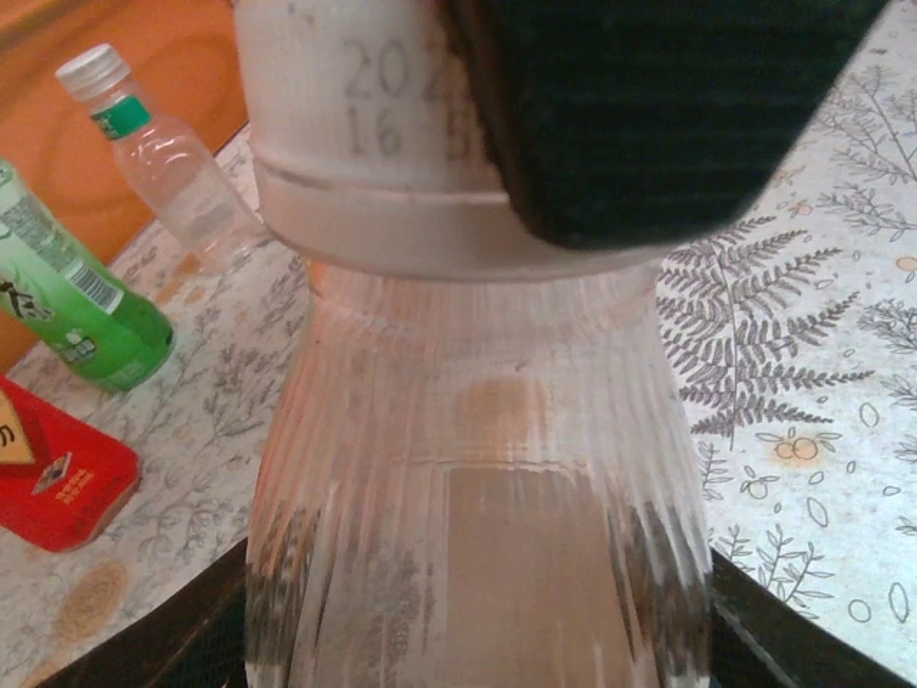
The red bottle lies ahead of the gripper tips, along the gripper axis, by 13.8 cm.
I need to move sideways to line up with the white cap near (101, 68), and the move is 23.2 cm to the left.
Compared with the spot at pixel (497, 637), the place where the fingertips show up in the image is higher.
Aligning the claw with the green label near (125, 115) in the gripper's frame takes 22.6 cm to the left and 4.4 cm up.
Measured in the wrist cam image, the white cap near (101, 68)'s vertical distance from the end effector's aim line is 7.2 cm up.
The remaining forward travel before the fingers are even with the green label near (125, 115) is 32.2 cm.
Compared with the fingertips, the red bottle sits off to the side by 20.2 cm to the left.
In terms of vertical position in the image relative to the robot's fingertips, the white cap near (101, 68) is further up.
